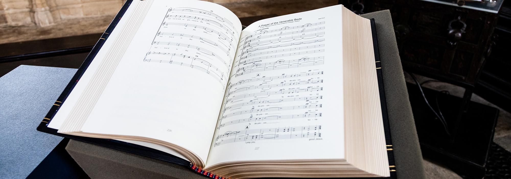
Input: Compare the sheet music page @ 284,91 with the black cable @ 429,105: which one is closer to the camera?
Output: The sheet music page
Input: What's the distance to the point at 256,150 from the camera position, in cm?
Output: 55.1 cm
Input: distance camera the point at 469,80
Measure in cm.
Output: 130.9 cm
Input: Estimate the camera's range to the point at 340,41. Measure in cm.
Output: 66.6 cm
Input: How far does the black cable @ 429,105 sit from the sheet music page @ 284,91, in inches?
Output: 38.6 in
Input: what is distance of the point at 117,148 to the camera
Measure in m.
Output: 0.587 m
